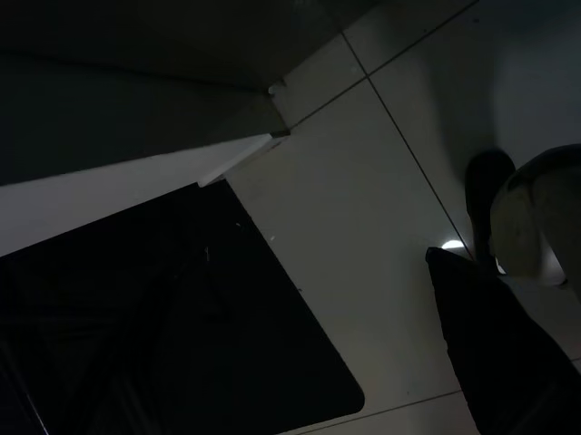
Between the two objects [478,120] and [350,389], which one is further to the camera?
[350,389]

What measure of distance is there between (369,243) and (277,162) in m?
0.22

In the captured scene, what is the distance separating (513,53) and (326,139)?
295mm

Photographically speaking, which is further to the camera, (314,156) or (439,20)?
(314,156)

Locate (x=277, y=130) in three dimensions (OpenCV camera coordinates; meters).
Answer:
(-0.021, -0.143, 0.582)

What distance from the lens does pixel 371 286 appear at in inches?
27.06

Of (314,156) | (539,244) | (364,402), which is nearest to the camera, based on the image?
(539,244)

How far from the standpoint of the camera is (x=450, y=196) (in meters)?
0.60

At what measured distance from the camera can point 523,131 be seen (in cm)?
54.0

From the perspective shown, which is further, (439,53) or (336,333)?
(336,333)

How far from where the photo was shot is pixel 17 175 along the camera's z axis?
178 millimetres

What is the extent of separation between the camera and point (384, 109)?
0.58m

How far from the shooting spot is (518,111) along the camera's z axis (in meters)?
0.53

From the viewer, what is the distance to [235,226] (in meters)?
0.72

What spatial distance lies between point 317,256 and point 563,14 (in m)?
0.51

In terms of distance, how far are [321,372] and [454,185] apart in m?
0.47

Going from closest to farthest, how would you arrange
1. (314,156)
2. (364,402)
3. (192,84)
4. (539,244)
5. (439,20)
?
(539,244), (192,84), (439,20), (314,156), (364,402)

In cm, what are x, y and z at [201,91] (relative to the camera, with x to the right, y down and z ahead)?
(-10.0, -14.4, 40.9)

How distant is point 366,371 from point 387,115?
1.660 ft

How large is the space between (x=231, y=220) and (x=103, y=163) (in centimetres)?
48.9

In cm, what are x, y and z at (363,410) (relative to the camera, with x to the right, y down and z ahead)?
(15.7, 41.1, 78.1)

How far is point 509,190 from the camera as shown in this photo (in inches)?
11.23

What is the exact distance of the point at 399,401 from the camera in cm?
75.0
